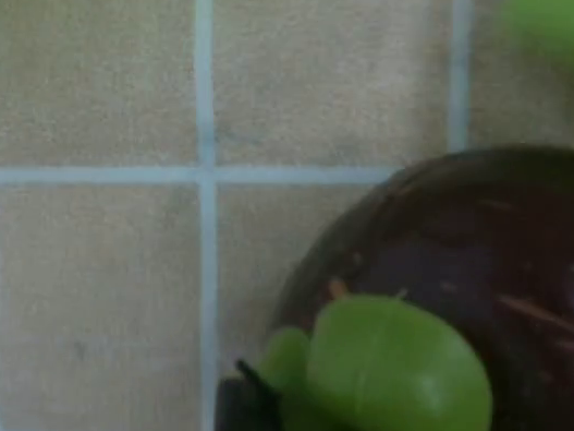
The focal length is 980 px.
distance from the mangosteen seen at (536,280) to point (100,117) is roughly 0.086 m
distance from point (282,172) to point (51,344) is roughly 0.052 m
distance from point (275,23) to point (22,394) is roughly 0.080 m
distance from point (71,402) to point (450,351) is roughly 0.095 m
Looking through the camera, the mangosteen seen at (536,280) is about 0.106 m away.
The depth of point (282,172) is 0.164 m.
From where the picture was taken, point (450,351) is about 0.099 m away.
